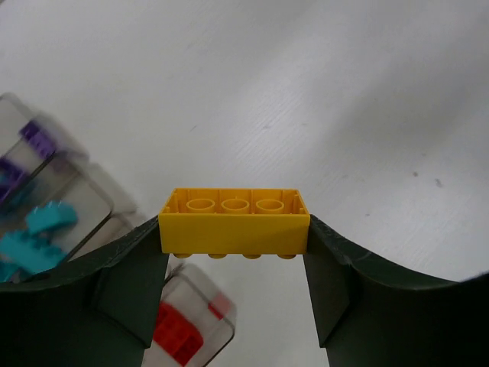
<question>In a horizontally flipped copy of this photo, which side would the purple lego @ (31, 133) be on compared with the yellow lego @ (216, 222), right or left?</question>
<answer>right</answer>
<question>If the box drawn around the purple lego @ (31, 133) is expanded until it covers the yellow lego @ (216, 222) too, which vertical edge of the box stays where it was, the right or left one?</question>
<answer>left</answer>
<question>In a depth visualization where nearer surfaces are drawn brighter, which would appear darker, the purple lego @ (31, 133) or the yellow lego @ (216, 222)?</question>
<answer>the purple lego</answer>
